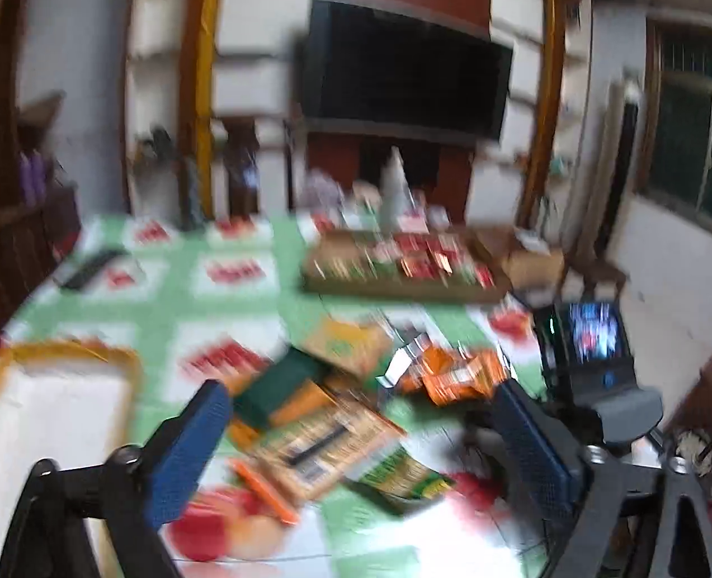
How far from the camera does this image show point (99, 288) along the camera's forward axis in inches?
17.77

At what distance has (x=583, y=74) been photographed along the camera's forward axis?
183.0 cm

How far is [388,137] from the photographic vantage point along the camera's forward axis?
1751 mm

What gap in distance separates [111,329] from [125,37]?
1431 millimetres

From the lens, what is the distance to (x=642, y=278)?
6.902 ft

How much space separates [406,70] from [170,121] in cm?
120.2

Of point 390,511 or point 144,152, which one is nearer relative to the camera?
point 390,511

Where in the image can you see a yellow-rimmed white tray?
(36,422)

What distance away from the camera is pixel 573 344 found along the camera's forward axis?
0.678 ft

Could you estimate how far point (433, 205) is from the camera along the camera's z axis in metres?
2.08

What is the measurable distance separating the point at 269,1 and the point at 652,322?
3.23 metres

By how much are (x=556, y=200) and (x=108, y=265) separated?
9.111ft

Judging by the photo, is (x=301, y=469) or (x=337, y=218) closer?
(x=301, y=469)

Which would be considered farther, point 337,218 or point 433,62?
point 433,62

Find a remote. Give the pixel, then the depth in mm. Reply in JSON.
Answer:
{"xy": [89, 269], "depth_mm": 496}

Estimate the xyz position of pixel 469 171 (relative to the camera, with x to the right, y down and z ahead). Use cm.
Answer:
(73.3, -75.7, 206.0)

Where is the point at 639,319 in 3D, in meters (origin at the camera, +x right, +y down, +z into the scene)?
(2.111, 0.234, 1.924)

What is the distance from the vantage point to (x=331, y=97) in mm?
1459

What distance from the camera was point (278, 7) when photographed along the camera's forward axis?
124.9cm
